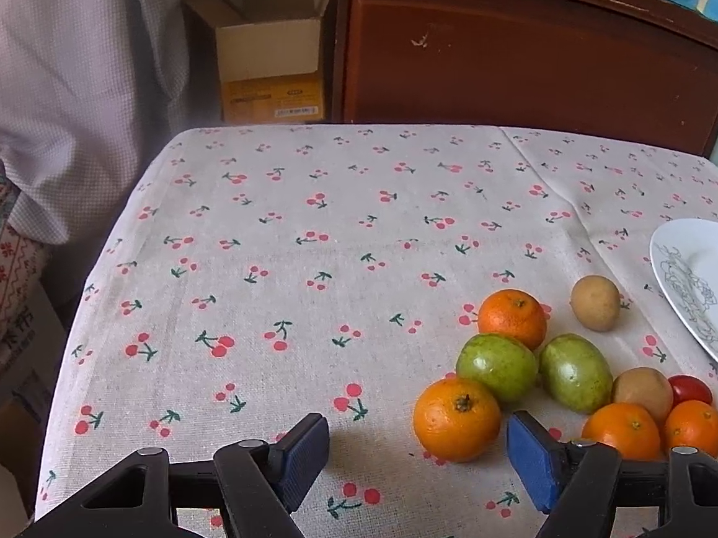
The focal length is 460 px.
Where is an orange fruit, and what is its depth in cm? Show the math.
Location: (457, 414)
Edges: (417, 438), (494, 400)
Size in pixels = sqrt((494 - 417)^2 + (438 - 400)^2) = 86 px
True size: about 3.0 cm
Distance = focal length * true size / size in pixels = 460 * 3.0 / 86 = 16.0 cm
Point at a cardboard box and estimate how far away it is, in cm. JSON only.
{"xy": [267, 48], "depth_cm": 44.7}
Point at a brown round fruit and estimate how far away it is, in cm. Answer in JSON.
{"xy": [643, 386], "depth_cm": 17.7}
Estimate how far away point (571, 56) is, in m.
0.385
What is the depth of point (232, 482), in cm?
8.0
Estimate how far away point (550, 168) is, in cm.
36.0
